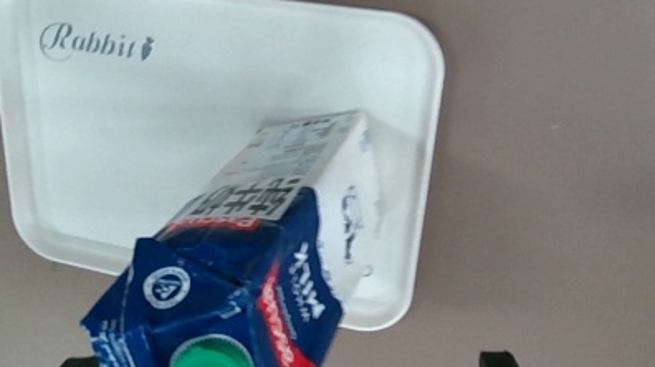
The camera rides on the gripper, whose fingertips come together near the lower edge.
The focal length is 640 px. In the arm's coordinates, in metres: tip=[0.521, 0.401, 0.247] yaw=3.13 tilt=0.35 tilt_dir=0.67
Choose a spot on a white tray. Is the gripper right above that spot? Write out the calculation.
White tray: pixel (114, 136)
Where the gripper would land: (421, 103)
Offset right in the picture ≈ -0.213 m
Offset up in the picture ≈ -0.039 m
Picture right, in the arm's axes = (cos(yaw), sin(yaw)) = (cos(3.13), sin(3.13)) = (-1.000, 0.012)
Picture up, in the arm's axes = (-sin(yaw), cos(yaw)) = (-0.012, -1.000)
Move = offset right · picture right + offset up · picture up = -0.213 · (-1.000, 0.012) + (-0.039) · (-0.012, -1.000) = (0.213, 0.036) m
Goal = tip + move = (0.521, 0.401) + (0.213, 0.036) = (0.734, 0.437) m
Distance to move = √(0.213² + 0.036²) = 0.216 m
Lined up (within 0.02 m)? 0.216 ≥ 0.02, so no
